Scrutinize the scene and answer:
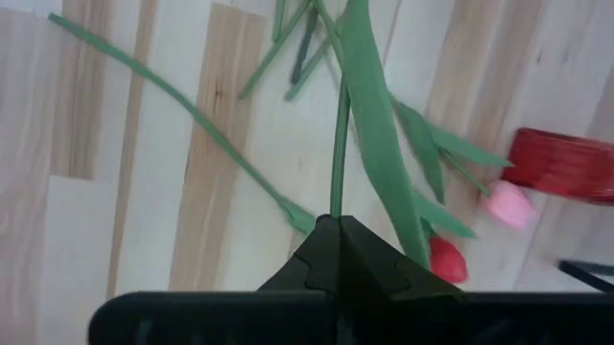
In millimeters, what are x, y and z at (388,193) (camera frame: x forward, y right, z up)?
(110, 28, -7)

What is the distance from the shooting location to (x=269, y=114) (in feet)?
0.766

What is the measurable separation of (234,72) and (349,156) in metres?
0.109

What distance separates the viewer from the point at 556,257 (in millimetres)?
322

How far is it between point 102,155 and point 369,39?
200 mm

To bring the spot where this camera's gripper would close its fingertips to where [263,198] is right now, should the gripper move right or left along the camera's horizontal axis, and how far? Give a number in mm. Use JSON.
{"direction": "left", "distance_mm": 46}

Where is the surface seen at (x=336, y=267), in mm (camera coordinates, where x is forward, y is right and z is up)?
(69, 6, -21)

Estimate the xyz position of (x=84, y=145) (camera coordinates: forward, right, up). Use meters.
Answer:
(0.213, -0.154, 0.020)

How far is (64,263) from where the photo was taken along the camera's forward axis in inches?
8.89

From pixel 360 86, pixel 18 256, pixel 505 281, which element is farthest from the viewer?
pixel 505 281

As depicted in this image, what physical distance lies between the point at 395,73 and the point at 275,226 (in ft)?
0.511

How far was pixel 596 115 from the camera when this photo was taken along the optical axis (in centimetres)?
29.4

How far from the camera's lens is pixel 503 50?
0.855 feet

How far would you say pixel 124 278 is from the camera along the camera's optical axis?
0.237m

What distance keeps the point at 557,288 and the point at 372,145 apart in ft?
1.170

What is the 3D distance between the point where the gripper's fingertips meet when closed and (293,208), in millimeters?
143

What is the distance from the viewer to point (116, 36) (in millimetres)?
204

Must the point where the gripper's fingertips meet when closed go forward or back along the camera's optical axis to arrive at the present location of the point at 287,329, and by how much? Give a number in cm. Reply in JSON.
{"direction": "back", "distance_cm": 7.3}

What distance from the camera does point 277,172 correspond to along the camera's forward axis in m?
0.244

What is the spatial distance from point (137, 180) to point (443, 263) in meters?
0.249

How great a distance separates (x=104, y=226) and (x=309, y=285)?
224mm

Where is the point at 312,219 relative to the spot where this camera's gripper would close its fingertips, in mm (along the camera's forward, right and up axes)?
(147, -7, -19)

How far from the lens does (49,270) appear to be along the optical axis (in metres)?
0.225

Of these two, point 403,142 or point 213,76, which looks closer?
point 213,76

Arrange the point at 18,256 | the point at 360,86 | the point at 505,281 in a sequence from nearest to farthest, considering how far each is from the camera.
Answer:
the point at 360,86 < the point at 18,256 < the point at 505,281

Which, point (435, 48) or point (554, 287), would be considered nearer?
point (435, 48)

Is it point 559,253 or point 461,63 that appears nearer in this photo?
point 461,63
